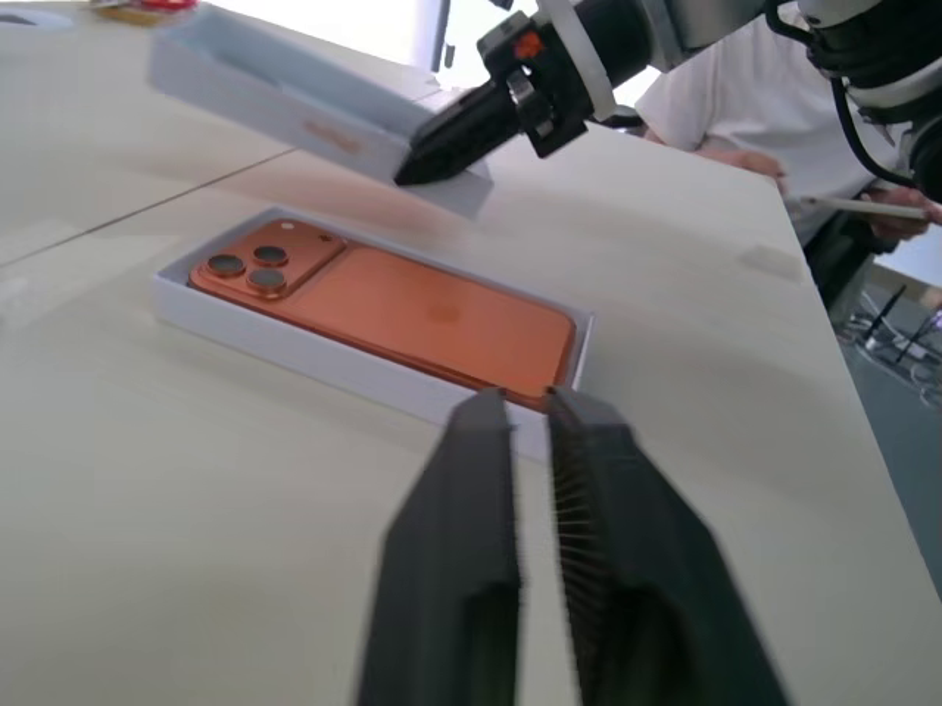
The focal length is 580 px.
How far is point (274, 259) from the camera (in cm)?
25.4
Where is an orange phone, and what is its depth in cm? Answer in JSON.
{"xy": [473, 334], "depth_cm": 24.8}
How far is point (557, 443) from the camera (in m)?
0.085
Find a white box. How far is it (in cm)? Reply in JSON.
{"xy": [262, 337], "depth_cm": 23.4}
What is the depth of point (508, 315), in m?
0.266
